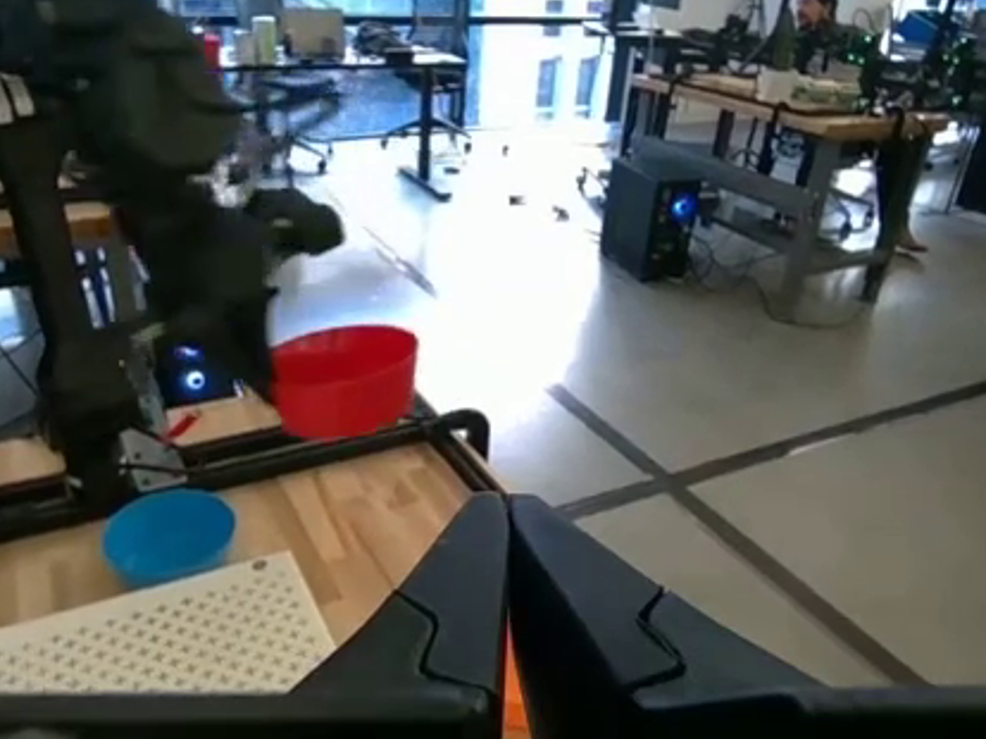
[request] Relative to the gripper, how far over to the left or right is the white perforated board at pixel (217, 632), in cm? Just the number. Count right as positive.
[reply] -15.8
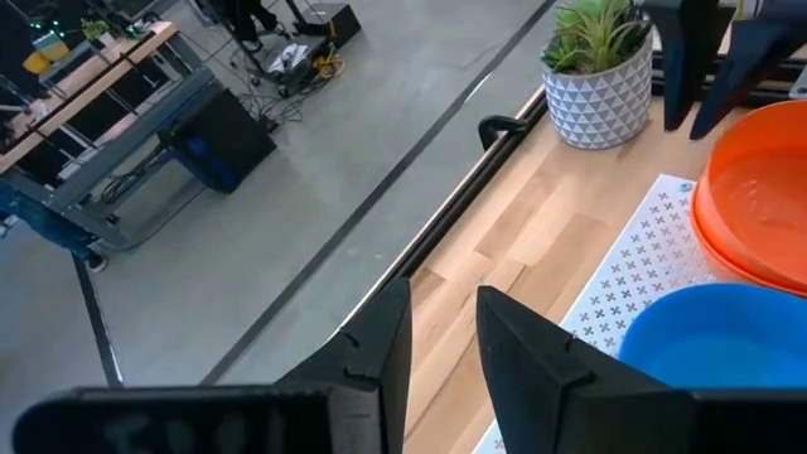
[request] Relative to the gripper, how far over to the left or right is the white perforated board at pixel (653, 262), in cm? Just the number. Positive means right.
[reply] 17.9
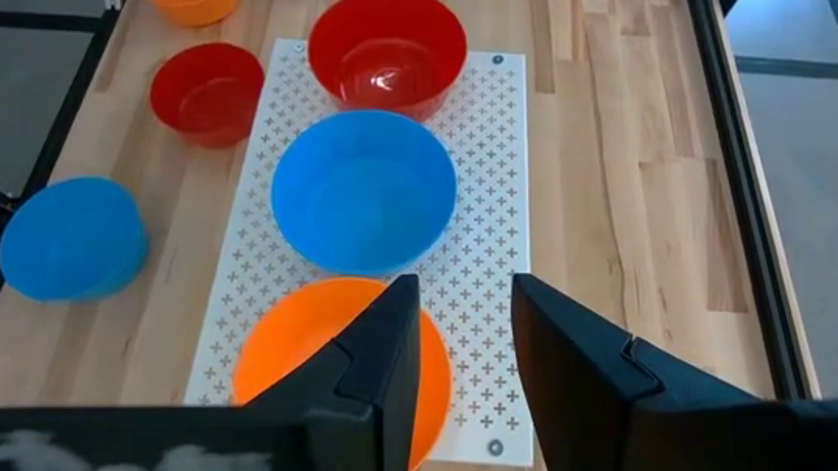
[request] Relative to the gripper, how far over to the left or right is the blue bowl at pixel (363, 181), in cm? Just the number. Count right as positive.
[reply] -5.9
